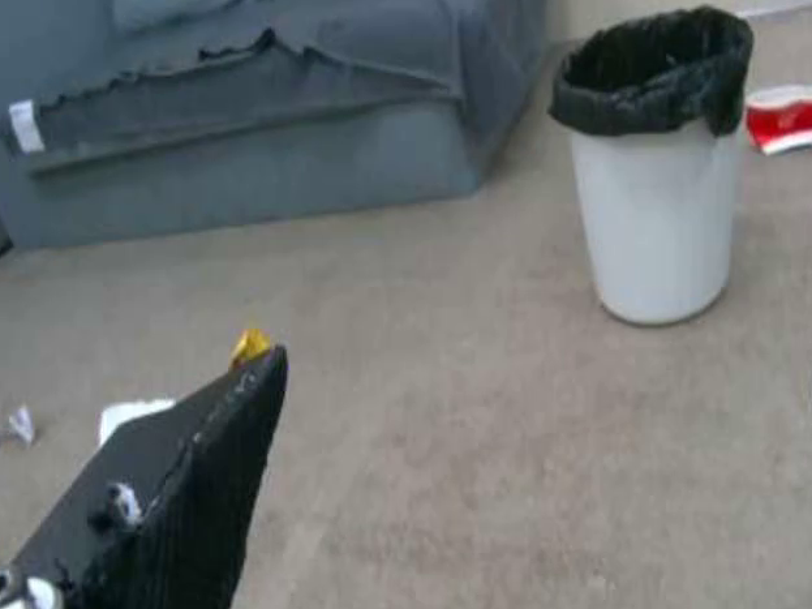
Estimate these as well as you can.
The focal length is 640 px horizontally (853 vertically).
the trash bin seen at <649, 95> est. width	21cm
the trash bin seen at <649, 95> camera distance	73cm
